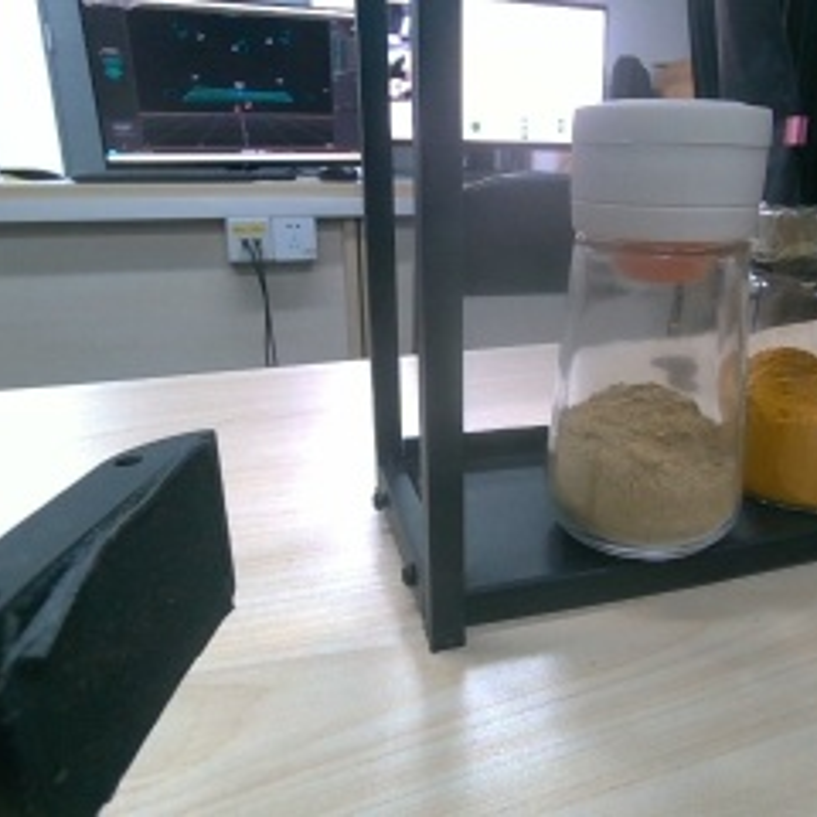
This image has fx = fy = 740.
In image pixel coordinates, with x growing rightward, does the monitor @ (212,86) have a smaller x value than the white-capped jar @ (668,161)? yes
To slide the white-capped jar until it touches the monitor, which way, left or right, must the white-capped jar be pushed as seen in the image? left
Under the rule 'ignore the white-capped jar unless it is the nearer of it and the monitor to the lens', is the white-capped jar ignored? no
